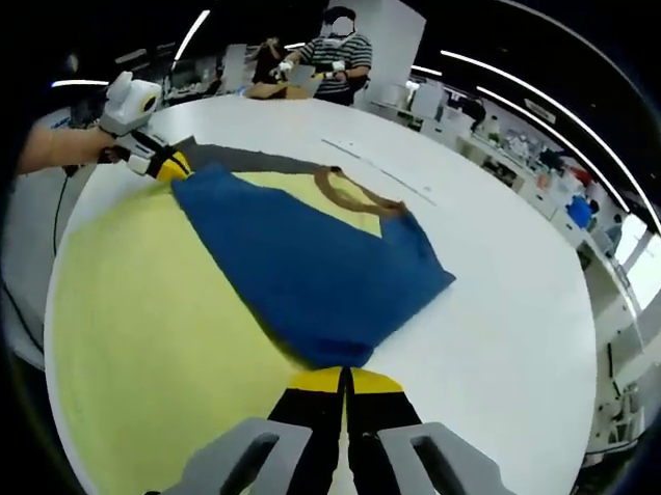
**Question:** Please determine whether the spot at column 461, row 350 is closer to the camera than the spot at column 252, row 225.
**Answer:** yep

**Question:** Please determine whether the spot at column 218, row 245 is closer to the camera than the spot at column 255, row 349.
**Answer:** nope

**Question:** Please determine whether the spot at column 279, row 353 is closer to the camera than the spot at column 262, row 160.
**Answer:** yep

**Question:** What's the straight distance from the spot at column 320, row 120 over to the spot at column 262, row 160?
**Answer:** 15.4 inches

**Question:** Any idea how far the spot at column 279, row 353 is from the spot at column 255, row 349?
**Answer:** 0.6 inches

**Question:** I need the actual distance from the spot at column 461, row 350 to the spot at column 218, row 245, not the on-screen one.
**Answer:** 8.4 inches

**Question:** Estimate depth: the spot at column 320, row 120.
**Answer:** 23.8 inches

